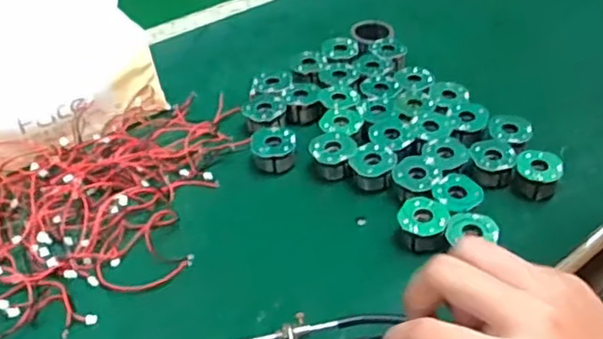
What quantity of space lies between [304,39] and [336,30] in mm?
35

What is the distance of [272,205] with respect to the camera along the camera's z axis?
426 millimetres

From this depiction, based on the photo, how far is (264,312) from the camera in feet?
1.16

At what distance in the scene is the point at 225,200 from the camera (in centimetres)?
42.9

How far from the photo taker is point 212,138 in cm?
46.9

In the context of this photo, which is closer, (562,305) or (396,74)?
(562,305)

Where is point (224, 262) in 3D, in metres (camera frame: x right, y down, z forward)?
(-0.047, 0.058, 0.389)

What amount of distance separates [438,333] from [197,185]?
0.24m

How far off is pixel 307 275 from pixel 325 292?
2.0 centimetres

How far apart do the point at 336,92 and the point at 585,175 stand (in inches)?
7.72

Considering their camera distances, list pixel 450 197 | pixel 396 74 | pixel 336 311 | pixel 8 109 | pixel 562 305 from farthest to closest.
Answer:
pixel 396 74, pixel 8 109, pixel 450 197, pixel 336 311, pixel 562 305

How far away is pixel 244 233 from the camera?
40.8 cm

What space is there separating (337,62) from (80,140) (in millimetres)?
206

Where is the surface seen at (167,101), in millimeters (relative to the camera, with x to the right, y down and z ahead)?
(-108, -56, 518)

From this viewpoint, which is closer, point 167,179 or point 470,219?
point 470,219

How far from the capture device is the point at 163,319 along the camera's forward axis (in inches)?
14.04

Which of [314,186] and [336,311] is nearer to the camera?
[336,311]

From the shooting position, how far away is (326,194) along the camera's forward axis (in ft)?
1.41

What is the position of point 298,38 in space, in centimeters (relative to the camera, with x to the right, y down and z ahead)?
(-0.1, -12.2, 57.3)

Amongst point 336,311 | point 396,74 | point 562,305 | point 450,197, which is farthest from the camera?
point 396,74

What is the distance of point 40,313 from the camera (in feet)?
1.20

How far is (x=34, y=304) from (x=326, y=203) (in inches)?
7.31

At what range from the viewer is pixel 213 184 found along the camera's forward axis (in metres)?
0.44
